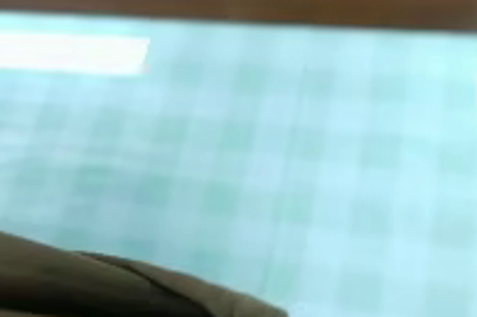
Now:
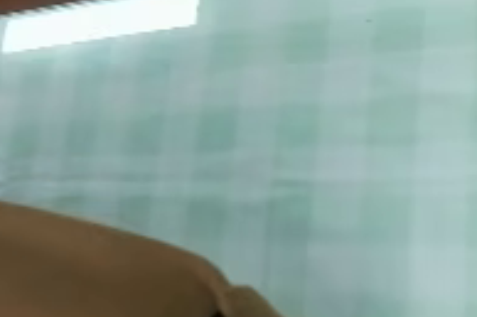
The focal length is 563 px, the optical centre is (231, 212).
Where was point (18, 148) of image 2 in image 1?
[35, 124]
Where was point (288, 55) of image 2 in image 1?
[292, 86]
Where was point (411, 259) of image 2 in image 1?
[377, 248]
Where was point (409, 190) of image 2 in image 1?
[379, 198]
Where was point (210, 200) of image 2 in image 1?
[215, 187]
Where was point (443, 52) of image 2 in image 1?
[411, 103]
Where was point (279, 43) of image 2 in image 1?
[284, 75]
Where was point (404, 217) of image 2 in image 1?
[374, 217]
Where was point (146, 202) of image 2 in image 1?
[157, 183]
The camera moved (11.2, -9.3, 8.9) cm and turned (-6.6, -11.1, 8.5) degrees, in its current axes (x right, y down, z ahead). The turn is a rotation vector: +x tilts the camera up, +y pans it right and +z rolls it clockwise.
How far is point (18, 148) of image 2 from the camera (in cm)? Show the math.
Match in image 1: (35, 124)
Lens distortion: small
With the camera's turn undone = (35, 124) rotated by (6.6, 11.1, -8.5) degrees = (133, 84)
Disparity in x = 133 − 18 = 115 px
Pixels from centre = 133 − 231 = -98 px
Depth = (focal length × move right − pixels from centre × move ahead) / disparity = (563 × 11.2 − (-98) × 8.9) / 115 = (6305.6 − (-872.2)) / 115 = 7177.8 / 115 = 62.4 cm
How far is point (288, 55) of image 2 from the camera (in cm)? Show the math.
Match in image 1: (292, 86)
Lens distortion: small
With the camera's turn undone = (292, 86) rotated by (6.6, 11.1, -8.5) degrees = (384, -7)
Disparity in x = 384 − 288 = 96 px
Pixels from centre = 384 − 231 = 153 px
Depth = (focal length × move right − pixels from centre × move ahead) / disparity = (563 × 11.2 − 153 × 8.9) / 96 = (6305.6 − 1361.7) / 96 = 4943.9 / 96 = 51.5 cm
